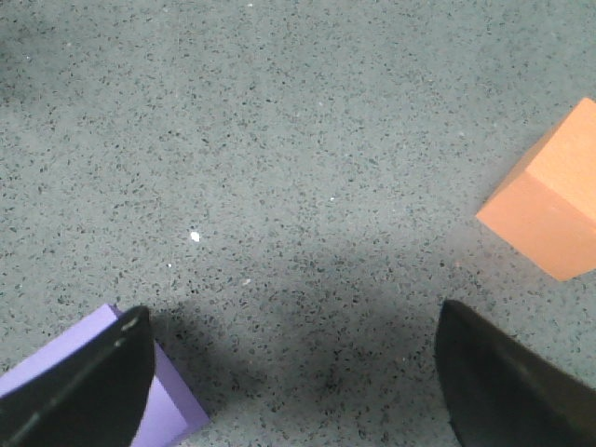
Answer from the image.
Q1. Is the camera more than 10 centimeters away from the surface at [326, 75]? Yes or no?
A1. Yes

Q2. The surface at [171, 130]: how much farther than the surface at [73, 323]? (Unit: centimeters) Reply in plain English.
A2. The surface at [171, 130] is farther by 4.6 centimeters.

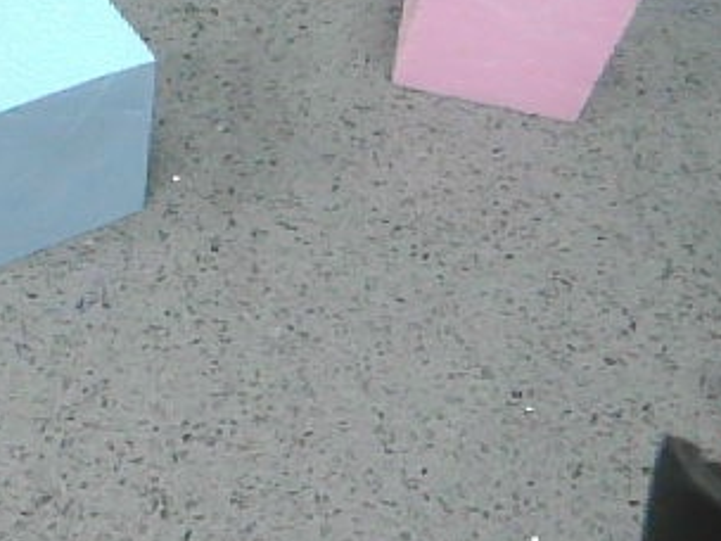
Q3. Is the camera more than 70 centimeters away from the surface at [368, 447]? Yes or no?
A3. No

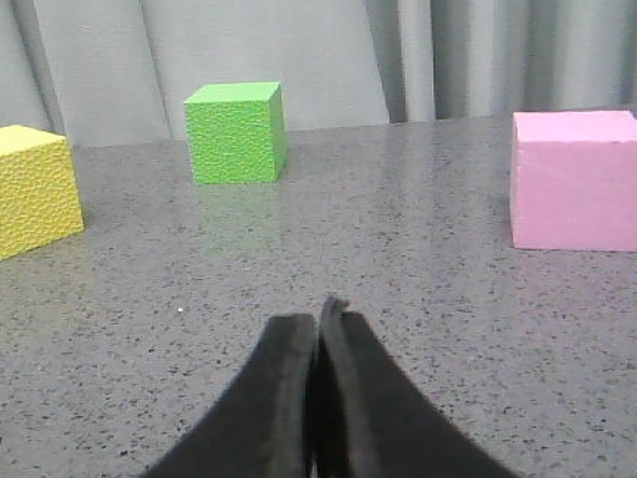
Q4. Is the camera more than 40 centimeters away from the surface at [499, 34]? Yes or no?
A4. Yes

